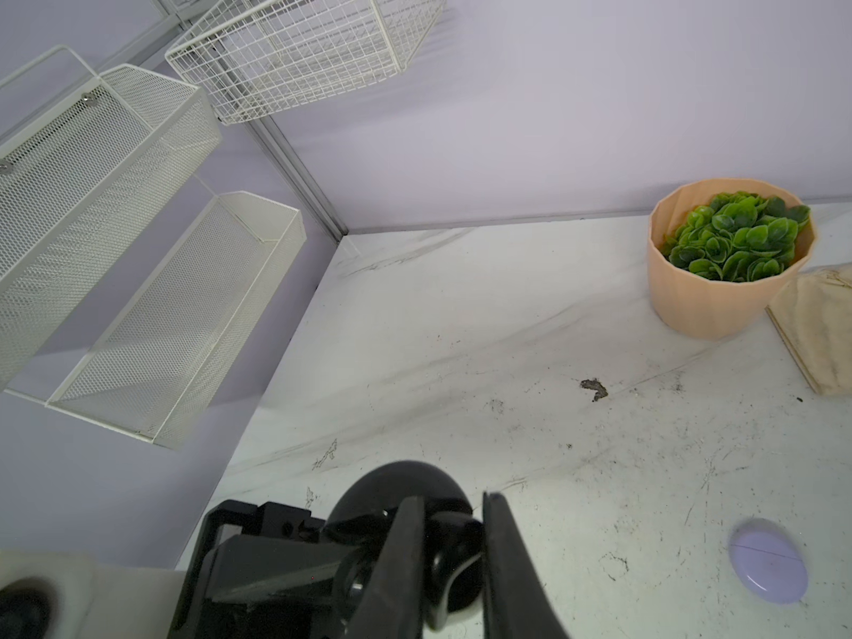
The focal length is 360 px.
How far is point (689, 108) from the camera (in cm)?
44.7
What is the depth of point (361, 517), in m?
0.11
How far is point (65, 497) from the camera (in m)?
0.42
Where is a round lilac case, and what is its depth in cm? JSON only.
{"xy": [768, 559], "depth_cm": 29.5}
